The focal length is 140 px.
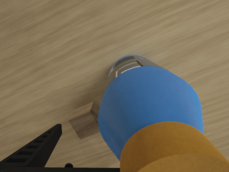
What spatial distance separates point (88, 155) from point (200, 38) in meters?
0.186

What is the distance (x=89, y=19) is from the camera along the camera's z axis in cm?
14.0

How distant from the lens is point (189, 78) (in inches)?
6.07

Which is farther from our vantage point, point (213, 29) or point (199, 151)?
point (213, 29)

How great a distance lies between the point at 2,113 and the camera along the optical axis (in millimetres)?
171

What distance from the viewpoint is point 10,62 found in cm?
15.4

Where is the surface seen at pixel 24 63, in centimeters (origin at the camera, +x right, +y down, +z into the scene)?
(-9.5, -2.3, 15.3)

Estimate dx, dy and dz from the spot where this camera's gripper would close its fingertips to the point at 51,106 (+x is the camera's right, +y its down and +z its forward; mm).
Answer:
(-63, -22, 14)

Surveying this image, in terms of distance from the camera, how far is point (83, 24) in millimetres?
141

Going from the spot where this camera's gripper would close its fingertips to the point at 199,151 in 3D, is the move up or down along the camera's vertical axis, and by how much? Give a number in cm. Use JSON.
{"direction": "up", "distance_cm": 3.1}

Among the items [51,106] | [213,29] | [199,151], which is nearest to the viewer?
[199,151]

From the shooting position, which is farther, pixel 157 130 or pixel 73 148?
pixel 73 148

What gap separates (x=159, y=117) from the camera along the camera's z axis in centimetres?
4.7

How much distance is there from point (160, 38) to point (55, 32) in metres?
0.104

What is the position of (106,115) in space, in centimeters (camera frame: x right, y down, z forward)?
(-0.3, 1.3, 6.3)

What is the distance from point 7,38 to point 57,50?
0.050 metres

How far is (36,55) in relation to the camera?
15.1 centimetres

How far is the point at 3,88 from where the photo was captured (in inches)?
6.39

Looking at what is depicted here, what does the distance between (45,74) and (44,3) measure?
0.069 m

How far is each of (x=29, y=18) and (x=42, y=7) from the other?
0.018 meters

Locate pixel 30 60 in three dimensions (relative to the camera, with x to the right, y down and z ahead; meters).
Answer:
(-0.089, -0.027, 0.152)

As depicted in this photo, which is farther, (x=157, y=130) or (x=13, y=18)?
(x=13, y=18)

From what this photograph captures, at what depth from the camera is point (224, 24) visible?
138 mm

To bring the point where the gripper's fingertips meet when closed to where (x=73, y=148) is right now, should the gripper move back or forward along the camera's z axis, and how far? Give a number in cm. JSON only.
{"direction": "forward", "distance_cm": 3.0}

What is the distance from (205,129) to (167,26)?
12.7 cm

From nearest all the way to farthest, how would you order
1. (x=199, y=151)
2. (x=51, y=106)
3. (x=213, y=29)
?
1. (x=199, y=151)
2. (x=213, y=29)
3. (x=51, y=106)

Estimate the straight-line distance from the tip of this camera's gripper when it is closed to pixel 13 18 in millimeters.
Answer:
143
